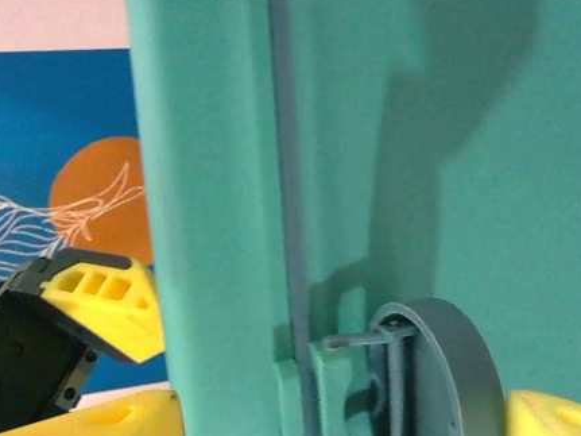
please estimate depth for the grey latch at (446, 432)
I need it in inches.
about 3.7 in
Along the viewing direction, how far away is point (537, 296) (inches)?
about 5.0 in
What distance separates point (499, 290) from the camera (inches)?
about 4.9 in
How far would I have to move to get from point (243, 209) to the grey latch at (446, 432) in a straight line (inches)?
about 2.3 in
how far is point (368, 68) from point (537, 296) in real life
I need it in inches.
about 2.8 in
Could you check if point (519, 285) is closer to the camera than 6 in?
yes
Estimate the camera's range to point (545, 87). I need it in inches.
about 4.7 in
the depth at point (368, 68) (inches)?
about 4.4 in
